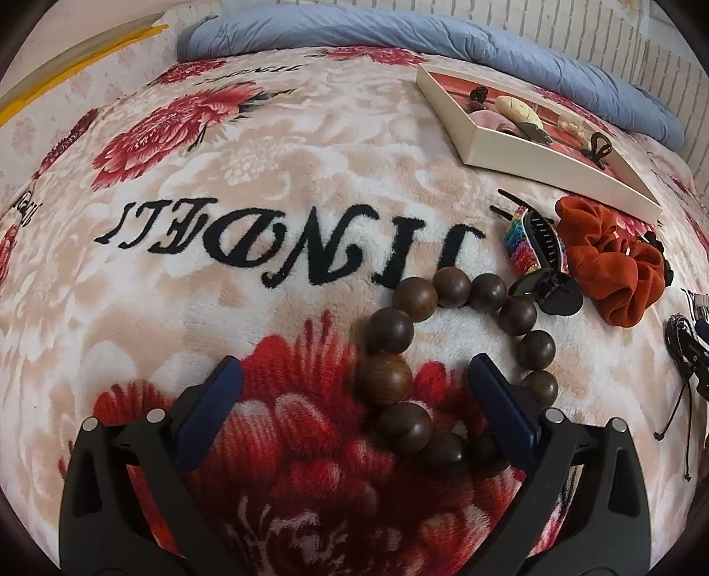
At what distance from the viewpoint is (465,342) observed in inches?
4.47

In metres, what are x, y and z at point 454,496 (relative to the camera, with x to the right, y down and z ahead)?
(0.037, 0.080, 0.074)

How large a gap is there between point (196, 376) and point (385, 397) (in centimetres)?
7.8

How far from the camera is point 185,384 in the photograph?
0.309ft

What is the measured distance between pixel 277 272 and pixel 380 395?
76mm

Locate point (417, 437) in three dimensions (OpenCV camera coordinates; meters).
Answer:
(0.021, 0.051, 0.078)

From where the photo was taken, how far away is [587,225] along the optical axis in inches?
5.12

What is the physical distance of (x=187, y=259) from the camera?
133 mm

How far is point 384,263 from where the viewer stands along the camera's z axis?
13.4cm

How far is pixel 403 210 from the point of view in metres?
0.158

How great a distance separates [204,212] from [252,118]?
0.481 ft

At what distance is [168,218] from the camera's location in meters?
0.154

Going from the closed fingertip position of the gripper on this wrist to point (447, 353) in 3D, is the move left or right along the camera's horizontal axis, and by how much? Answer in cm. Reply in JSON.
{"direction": "right", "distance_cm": 4.0}

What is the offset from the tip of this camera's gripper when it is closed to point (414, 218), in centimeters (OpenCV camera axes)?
(3.5, -7.2, 2.4)

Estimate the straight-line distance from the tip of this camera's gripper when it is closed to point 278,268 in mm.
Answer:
56

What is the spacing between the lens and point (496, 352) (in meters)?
0.110

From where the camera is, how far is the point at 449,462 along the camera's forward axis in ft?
0.255

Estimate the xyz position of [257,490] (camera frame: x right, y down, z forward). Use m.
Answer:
(-0.035, 0.075, 0.074)

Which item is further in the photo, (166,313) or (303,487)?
(166,313)

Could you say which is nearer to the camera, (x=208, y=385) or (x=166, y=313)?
(x=208, y=385)

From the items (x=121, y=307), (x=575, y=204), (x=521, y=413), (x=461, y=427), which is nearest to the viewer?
(x=521, y=413)

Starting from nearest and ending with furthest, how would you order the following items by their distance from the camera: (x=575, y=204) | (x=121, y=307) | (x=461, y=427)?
(x=461, y=427) < (x=121, y=307) < (x=575, y=204)

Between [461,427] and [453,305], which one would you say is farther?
[453,305]

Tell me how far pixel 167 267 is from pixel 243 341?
0.071 meters

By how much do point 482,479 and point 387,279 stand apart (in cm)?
9.9

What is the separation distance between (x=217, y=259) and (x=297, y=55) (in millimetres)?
655

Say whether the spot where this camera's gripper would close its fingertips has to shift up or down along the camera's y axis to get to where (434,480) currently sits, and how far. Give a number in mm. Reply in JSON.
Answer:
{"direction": "down", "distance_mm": 38}
